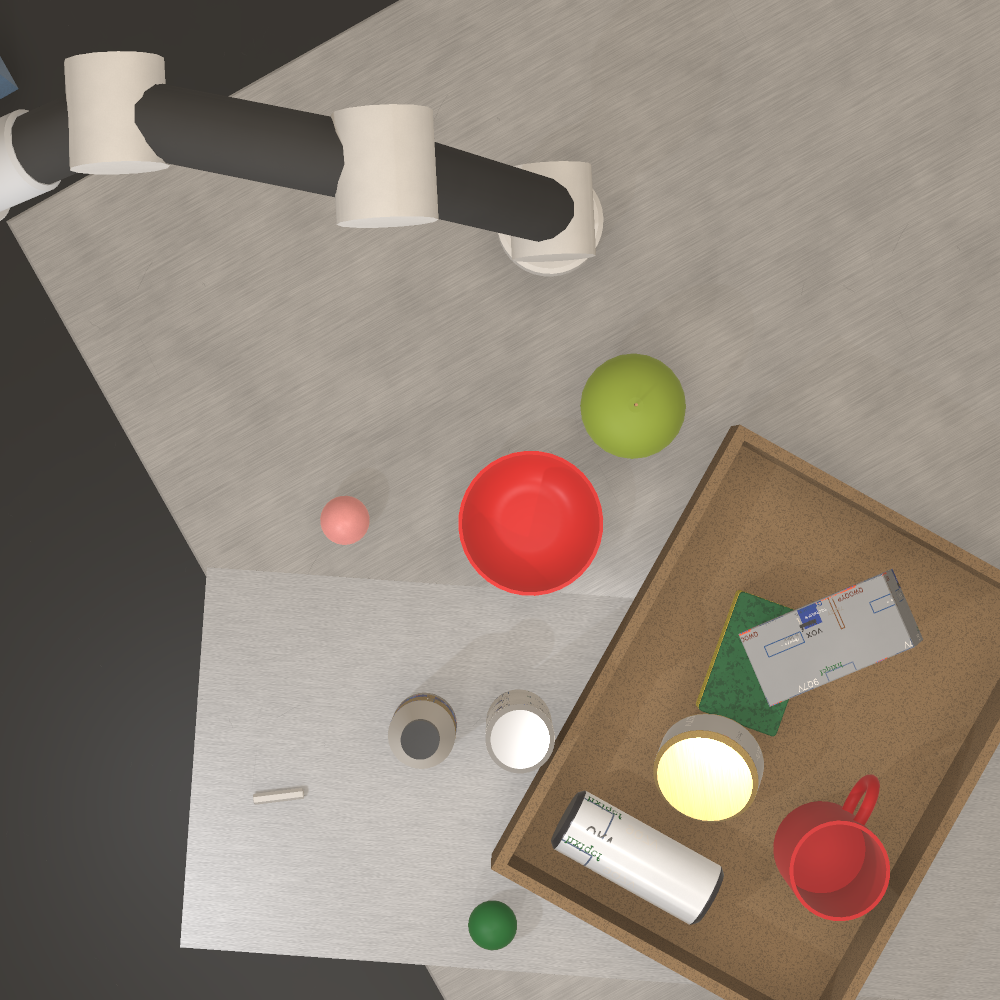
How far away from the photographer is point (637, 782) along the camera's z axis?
1.992m

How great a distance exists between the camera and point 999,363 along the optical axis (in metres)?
1.992

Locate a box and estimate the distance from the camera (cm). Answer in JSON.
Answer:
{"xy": [831, 637], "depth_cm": 186.7}

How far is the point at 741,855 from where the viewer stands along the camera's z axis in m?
1.993

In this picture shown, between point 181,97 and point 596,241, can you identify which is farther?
point 596,241

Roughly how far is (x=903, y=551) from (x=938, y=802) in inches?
8.03

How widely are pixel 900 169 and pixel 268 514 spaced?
1.923ft

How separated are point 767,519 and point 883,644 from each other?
179 mm

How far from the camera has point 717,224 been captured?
199.0 cm

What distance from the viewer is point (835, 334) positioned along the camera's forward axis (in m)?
1.991

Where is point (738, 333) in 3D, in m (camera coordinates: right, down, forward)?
(0.194, -0.136, 1.991)

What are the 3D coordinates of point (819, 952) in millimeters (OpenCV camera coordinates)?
(260, 369, 1994)

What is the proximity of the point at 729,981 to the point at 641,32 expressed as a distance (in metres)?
0.769

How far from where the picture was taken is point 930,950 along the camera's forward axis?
199.7 centimetres

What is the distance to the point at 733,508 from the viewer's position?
199.0cm

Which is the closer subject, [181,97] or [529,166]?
[181,97]

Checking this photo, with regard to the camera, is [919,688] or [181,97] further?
[919,688]

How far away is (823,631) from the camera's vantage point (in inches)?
73.55
